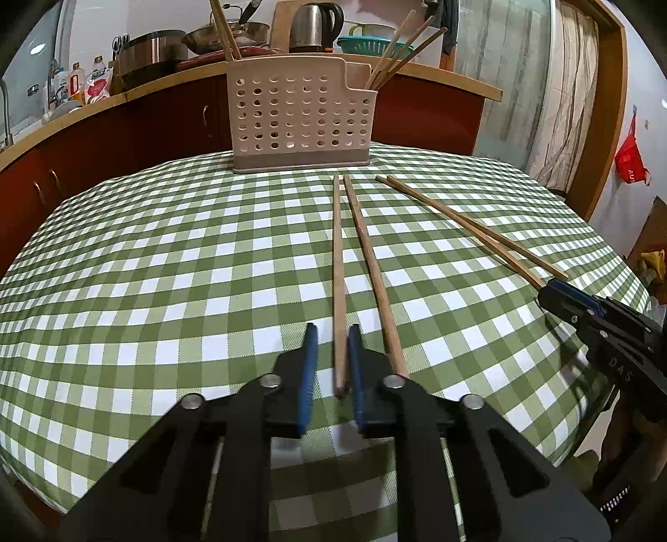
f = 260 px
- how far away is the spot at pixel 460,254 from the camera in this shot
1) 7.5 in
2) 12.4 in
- 1
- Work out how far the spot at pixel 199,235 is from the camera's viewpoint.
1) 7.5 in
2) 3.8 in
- 1
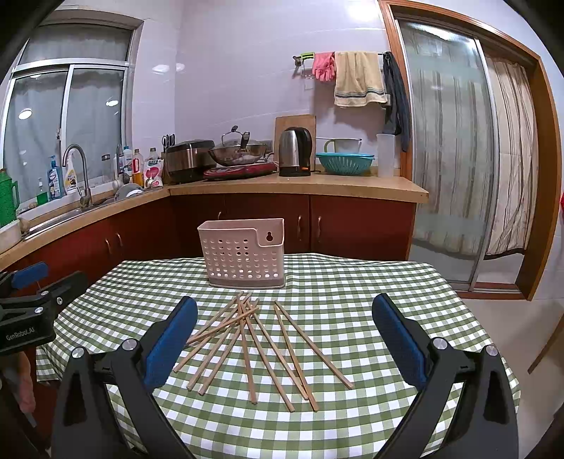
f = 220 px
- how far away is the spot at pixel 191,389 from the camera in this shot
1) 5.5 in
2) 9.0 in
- 2
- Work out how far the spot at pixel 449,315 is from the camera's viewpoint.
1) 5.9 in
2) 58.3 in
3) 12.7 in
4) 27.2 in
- 3
